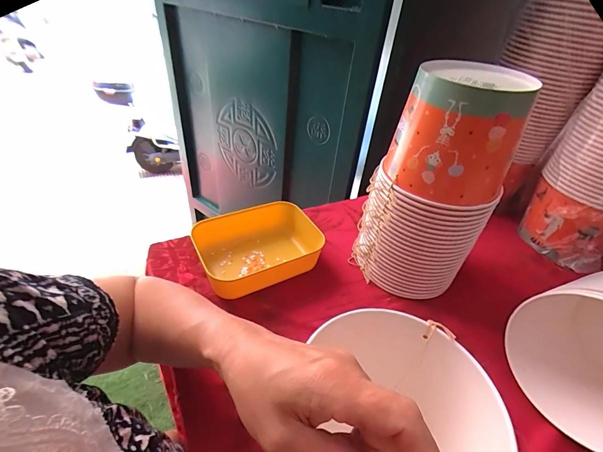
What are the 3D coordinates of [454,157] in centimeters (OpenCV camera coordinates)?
(17.5, -7.9, 35.7)

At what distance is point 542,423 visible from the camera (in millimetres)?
361

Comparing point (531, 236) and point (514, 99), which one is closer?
point (514, 99)

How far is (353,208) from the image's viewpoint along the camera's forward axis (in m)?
0.679

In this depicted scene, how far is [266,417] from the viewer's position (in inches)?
6.85

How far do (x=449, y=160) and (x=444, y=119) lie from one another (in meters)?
0.047

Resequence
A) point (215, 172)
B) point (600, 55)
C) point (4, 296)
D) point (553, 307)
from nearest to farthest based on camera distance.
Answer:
point (4, 296) → point (553, 307) → point (600, 55) → point (215, 172)

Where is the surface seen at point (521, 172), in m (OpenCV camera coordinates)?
(0.444, -0.108, 0.629)

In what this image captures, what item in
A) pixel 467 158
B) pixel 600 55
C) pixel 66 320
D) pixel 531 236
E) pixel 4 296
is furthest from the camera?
pixel 531 236

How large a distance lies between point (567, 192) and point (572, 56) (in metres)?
0.221

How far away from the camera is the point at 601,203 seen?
0.499 m

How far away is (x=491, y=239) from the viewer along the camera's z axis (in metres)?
0.615

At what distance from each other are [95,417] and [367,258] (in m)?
0.394

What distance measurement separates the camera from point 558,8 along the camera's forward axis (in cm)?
49.6

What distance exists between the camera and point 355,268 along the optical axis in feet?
1.763

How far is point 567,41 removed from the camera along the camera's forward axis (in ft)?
1.652

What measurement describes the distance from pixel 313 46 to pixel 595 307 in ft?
2.185

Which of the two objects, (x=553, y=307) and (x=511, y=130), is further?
(x=553, y=307)

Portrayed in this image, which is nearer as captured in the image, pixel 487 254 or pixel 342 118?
pixel 487 254

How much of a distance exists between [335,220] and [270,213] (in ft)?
0.493

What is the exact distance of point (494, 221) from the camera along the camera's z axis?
0.664m

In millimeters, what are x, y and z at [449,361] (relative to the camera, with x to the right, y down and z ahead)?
(132, 121, 277)
